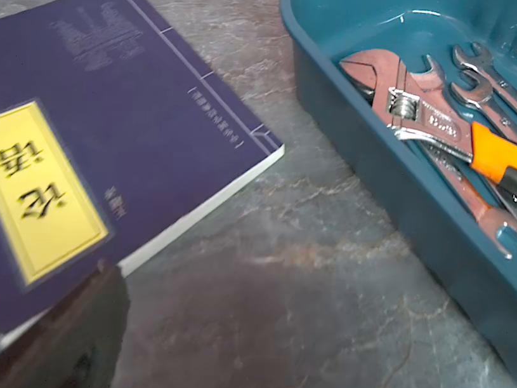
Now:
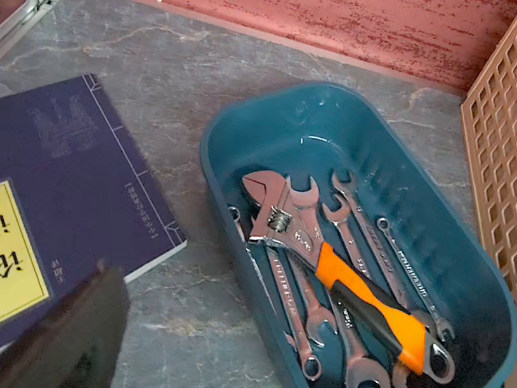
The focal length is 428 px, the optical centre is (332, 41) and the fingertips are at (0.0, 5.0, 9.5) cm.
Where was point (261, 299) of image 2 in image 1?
[420, 200]
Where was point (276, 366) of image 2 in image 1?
[450, 294]
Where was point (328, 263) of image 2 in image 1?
[488, 148]
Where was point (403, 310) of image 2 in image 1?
out of view
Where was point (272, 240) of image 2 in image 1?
[401, 129]
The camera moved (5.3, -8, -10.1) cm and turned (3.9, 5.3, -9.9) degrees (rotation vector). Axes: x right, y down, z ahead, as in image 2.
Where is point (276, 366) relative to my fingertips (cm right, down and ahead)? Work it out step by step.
Same point in image 1: (450, 294)
Lens distortion: small
Without the rotation = (450, 294) rotated by (-3.9, -5.3, 9.9) degrees = (364, 344)
Disparity in x = 364 - 276 = 88 px
Pixels from centre = 364 - 332 = 32 px
Depth = (focal length × move right - pixels from centre × move ahead) / disparity = (428 × 5.3 - 32 × (-10.1)) / 88 = (2268.4 - (-323.2)) / 88 = 2591.6 / 88 = 29.4 cm
Right of the camera ≈ -3.8 cm
Down from the camera ≈ 21.0 cm
Offset = (right, down, depth) - fingertips = (-3.8, 21.0, 29.4) - (0.0, 5.0, 9.5) = (-3.8, 16.0, 19.9) cm
Between the fingers? no
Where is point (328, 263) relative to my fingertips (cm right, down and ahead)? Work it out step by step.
Same point in image 1: (488, 148)
Lens distortion: small
Without the rotation = (488, 148) rotated by (-3.9, -5.3, 9.9) degrees = (425, 198)
Disparity in x = 425 - 328 = 97 px
Pixels from centre = 425 - 332 = 93 px
Depth = (focal length × move right - pixels from centre × move ahead) / disparity = (428 × 5.3 - 93 × (-10.1)) / 97 = (2268.4 - (-939.3)) / 97 = 3207.7 / 97 = 33.1 cm
Right of the camera ≈ -0.3 cm
Down from the camera ≈ 16.1 cm
Offset = (right, down, depth) - fingertips = (-0.3, 16.1, 33.1) - (0.0, 5.0, 9.5) = (-0.3, 11.1, 23.6) cm
Between the fingers? no
